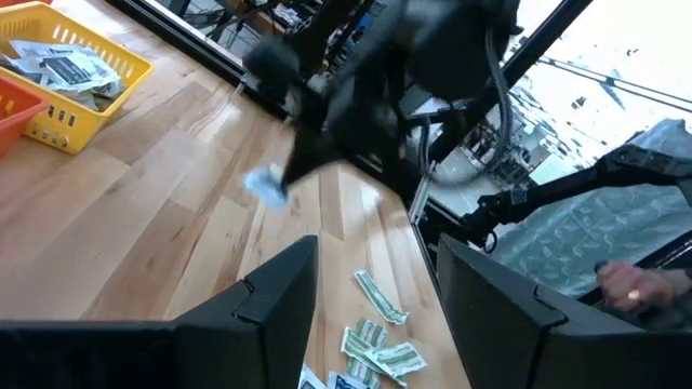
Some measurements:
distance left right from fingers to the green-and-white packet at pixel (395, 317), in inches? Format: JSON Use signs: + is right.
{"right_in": 1.9}
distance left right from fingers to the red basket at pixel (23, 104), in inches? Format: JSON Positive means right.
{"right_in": -9.7}
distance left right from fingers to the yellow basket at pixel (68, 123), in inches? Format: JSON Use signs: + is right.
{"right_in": -9.5}
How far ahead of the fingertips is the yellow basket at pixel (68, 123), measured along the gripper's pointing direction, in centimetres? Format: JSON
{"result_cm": 19.3}
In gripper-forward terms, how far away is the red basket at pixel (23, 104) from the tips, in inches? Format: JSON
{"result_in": 6.4}
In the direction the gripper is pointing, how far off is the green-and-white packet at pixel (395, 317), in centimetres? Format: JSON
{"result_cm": 26.4}
